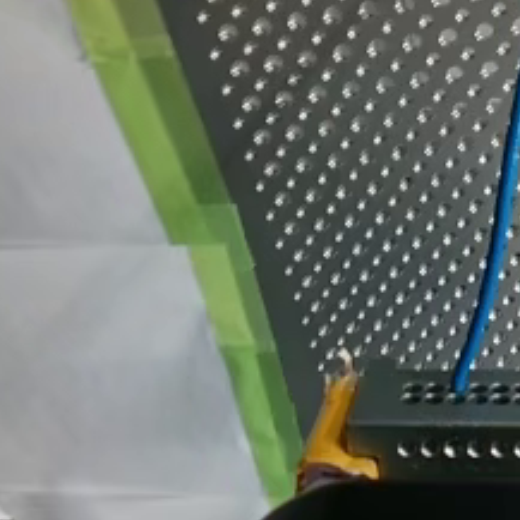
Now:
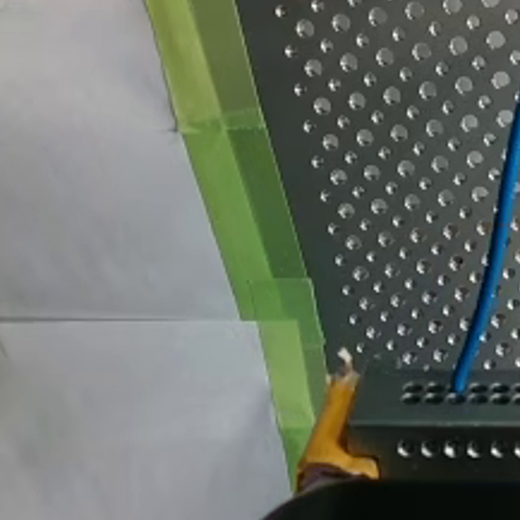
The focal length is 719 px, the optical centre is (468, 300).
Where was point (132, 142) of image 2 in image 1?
[43, 72]
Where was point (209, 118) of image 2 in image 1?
[118, 47]
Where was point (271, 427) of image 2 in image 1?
[210, 346]
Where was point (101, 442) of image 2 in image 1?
[48, 363]
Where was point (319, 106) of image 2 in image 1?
[227, 32]
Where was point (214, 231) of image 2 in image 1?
[134, 159]
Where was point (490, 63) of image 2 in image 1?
out of view
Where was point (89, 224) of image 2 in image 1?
[10, 154]
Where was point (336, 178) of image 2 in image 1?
[250, 105]
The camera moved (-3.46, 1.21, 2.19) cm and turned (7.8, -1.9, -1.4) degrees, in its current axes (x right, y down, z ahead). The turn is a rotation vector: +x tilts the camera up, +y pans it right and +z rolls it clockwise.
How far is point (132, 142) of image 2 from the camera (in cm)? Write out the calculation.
In image 1: (43, 72)
Lens distortion: small
With the camera's turn undone = (43, 72) rotated by (-7.8, 1.9, 1.4) degrees = (92, 170)
Shift in x = 92 − 132 = -40 px
Pixels from centre = 92 − 468 = -376 px
Depth = (focal length × move right − pixels from centre × move ahead) ÷ shift = (719 × (-3.46) − (-376) × 2.19) ÷ (-40) = (-2487.74 − (-823.44)) ÷ (-40) = -1664.3 ÷ (-40) = 41.6 cm
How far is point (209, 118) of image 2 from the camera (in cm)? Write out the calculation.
In image 1: (118, 47)
Lens distortion: small
With the camera's turn undone = (118, 47) rotated by (-7.8, 1.9, 1.4) degrees = (164, 148)
Shift in x = 164 − 209 = -45 px
Pixels from centre = 164 − 468 = -304 px
Depth = (focal length × move right − pixels from centre × move ahead) ÷ shift = (719 × (-3.46) − (-304) × 2.19) ÷ (-45) = (-2487.74 − (-665.76)) ÷ (-45) = -1821.98 ÷ (-45) = 40.5 cm
